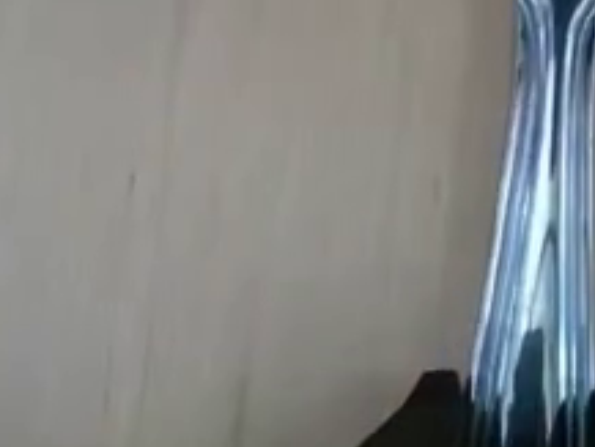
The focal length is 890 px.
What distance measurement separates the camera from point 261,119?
94 millimetres

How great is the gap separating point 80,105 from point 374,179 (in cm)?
3.1

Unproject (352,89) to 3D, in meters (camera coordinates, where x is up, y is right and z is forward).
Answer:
(0.014, 0.006, 0.095)

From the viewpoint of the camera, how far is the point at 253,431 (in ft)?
0.288

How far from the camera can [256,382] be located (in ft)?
0.290

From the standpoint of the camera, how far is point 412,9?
0.316 feet

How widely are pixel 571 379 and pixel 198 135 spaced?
46mm

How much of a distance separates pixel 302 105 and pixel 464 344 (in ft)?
0.100

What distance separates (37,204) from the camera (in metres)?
0.092

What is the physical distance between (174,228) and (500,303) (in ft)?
0.114

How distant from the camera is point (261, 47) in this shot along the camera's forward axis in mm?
95

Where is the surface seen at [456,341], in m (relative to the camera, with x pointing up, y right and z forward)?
(-0.013, 0.017, 0.093)

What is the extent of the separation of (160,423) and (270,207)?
2.4 cm

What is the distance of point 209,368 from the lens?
0.290 ft

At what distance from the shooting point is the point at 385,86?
95 mm

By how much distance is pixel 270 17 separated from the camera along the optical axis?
0.314ft

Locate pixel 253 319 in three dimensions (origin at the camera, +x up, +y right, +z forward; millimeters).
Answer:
(-10, -4, 89)
